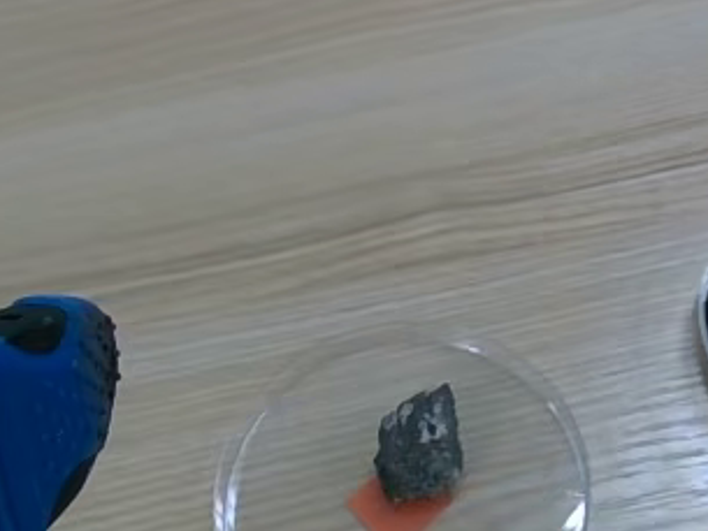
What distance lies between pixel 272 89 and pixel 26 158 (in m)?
0.09

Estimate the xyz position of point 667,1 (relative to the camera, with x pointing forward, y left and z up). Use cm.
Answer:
(30.6, -10.4, 8.8)

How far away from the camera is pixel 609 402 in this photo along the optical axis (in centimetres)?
22.8

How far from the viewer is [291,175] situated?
0.954 ft

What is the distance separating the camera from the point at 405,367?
244 mm

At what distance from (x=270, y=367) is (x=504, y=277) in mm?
70

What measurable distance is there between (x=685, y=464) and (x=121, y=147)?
204mm

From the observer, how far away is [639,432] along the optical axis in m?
0.22

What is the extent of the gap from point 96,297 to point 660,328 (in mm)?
163

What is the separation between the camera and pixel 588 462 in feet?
0.72

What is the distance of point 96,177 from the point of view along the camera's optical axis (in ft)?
1.00

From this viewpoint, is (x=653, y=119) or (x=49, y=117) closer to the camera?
(x=653, y=119)

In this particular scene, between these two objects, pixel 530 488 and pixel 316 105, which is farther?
pixel 316 105

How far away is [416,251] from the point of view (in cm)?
26.5

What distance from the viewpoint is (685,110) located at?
278 mm

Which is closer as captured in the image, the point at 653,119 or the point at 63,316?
the point at 63,316

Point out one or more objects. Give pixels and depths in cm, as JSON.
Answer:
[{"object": "dark rock", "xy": [416, 444], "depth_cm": 20.6}]

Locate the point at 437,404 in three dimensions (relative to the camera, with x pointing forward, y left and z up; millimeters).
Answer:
(208, -19, -32)
